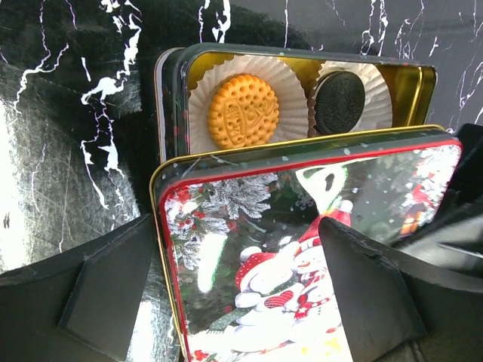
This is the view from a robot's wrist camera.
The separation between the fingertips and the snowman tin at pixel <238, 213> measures 1.2 cm.
